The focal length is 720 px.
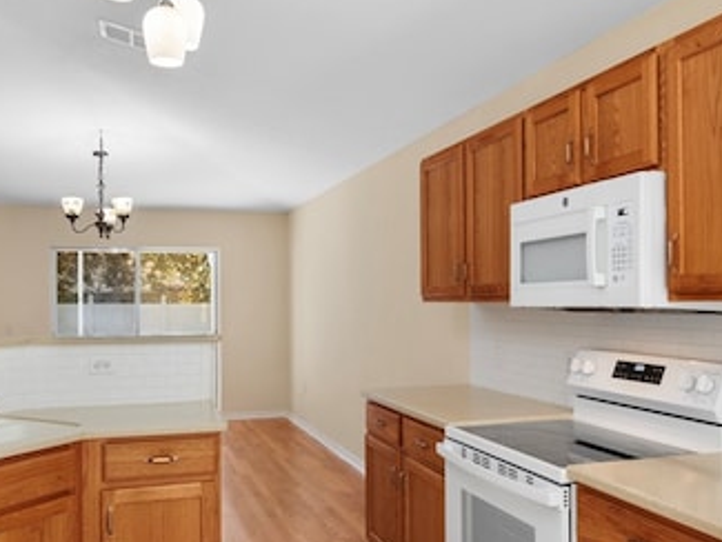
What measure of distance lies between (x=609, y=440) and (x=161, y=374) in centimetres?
192

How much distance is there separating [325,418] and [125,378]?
12.2ft

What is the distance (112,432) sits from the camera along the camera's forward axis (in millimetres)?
2624

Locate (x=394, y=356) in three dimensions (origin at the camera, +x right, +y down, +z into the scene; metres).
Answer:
(0.23, 0.60, 5.00)

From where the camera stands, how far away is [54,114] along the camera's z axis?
5.31m

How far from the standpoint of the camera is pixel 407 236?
4.75 meters

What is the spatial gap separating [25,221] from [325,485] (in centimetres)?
466

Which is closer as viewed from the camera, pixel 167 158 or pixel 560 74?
pixel 560 74

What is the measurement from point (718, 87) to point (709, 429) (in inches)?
39.1

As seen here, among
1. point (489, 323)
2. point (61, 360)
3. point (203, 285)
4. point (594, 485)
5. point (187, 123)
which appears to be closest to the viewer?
point (594, 485)

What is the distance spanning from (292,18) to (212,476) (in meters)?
2.03

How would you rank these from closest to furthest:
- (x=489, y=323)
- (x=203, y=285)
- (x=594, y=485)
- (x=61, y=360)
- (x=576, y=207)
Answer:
1. (x=594, y=485)
2. (x=576, y=207)
3. (x=61, y=360)
4. (x=489, y=323)
5. (x=203, y=285)

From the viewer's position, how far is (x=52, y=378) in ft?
9.98

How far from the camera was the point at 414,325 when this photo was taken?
467cm

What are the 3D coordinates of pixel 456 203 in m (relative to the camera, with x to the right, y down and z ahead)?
(0.45, -0.31, 3.36)

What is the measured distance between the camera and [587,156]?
2.40 meters

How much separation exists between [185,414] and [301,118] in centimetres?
245

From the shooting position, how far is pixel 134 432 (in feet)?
8.67

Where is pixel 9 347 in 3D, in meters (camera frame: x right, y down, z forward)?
(-1.46, 0.32, 2.96)

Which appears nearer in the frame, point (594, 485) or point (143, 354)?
point (594, 485)

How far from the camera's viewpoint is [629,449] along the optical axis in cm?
221

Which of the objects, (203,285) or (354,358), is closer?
(354,358)

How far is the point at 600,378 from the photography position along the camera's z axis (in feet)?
8.40
